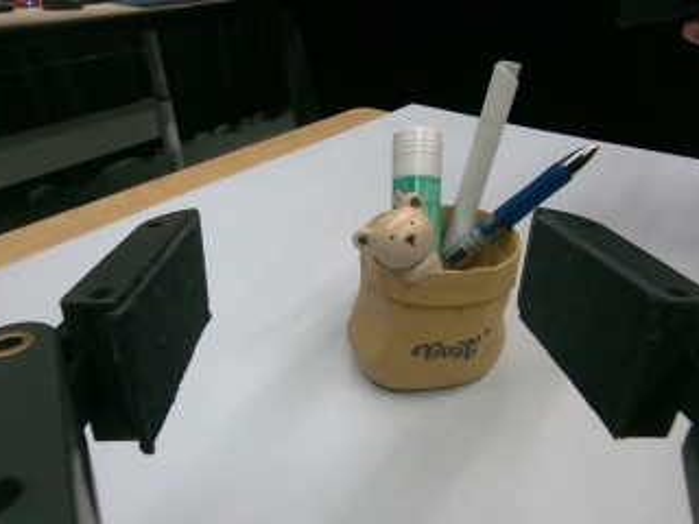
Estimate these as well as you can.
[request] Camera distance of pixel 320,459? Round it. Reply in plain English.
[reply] 9 inches.
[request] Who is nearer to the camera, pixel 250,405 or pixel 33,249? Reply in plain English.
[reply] Pixel 250,405.
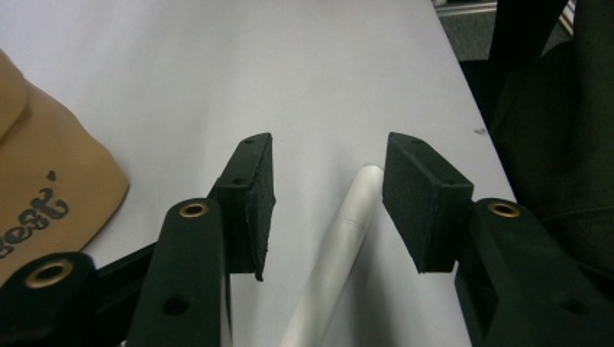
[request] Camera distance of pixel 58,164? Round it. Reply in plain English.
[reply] 4 inches.
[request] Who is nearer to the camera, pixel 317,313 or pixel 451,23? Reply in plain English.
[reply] Pixel 317,313.
